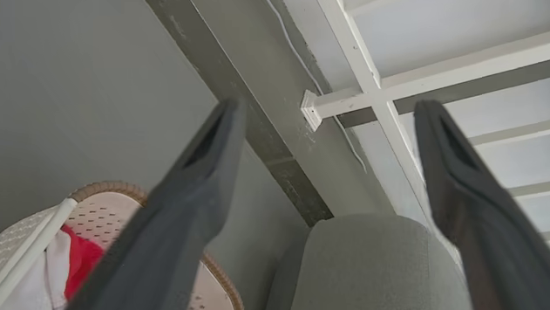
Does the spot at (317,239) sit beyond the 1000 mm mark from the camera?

no

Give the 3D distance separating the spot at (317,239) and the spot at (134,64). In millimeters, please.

423 mm

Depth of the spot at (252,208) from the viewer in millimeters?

847 mm

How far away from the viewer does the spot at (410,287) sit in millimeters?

642 mm

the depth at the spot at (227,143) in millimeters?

93 mm

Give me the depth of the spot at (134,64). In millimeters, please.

656 mm

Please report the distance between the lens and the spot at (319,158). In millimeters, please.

978 mm

